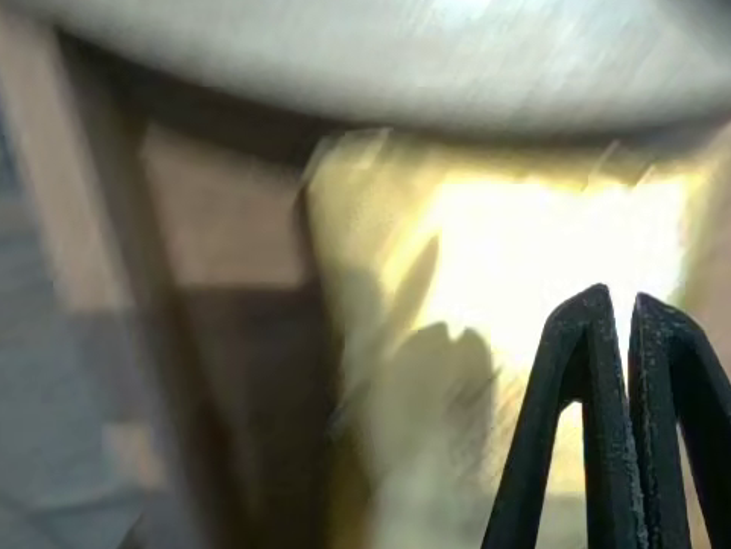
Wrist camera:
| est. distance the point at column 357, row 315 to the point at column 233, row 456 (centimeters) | 8.2 |
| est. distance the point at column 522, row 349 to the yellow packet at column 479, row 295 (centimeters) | 1.6 |
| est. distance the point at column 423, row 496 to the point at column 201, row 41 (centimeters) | 11.3 |
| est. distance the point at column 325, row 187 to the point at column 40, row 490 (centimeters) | 62.9 |
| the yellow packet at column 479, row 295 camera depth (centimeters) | 23.3 |
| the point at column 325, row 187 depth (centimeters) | 23.8 |
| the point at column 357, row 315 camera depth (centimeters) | 23.8 |
